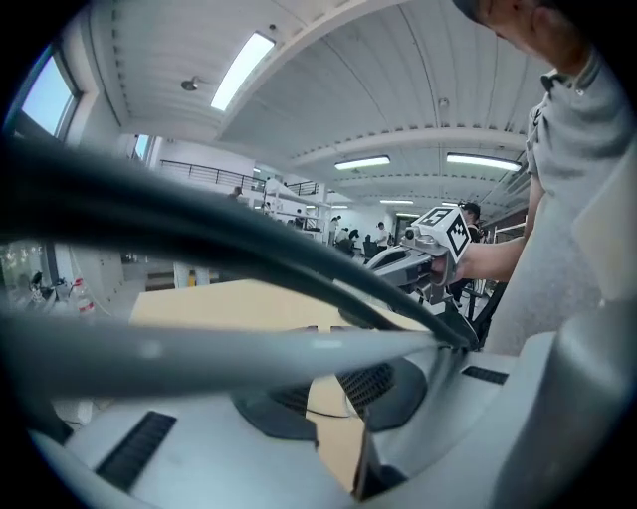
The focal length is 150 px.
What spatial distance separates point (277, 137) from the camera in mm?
2507

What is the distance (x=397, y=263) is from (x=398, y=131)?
2.868m

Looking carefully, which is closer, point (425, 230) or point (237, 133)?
point (425, 230)

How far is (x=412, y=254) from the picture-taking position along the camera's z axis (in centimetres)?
21.8

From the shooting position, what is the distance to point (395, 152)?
2.538 m

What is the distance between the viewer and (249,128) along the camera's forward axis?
214.0cm

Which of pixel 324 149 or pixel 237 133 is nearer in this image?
pixel 237 133

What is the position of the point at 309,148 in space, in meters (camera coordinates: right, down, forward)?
(-0.268, -2.320, 2.926)

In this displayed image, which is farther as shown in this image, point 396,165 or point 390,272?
point 396,165

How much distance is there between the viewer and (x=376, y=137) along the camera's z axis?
2.158 meters

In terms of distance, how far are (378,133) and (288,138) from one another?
173.2 cm

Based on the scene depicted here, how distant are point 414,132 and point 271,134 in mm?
2552

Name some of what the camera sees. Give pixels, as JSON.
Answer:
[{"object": "dark cable", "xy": [249, 239]}]

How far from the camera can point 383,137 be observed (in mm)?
2080

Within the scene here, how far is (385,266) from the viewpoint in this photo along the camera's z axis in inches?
8.50

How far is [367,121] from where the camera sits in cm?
183.6

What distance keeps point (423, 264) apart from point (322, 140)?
3276mm

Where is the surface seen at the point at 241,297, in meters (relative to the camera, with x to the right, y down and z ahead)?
(-0.396, 0.222, 0.679)
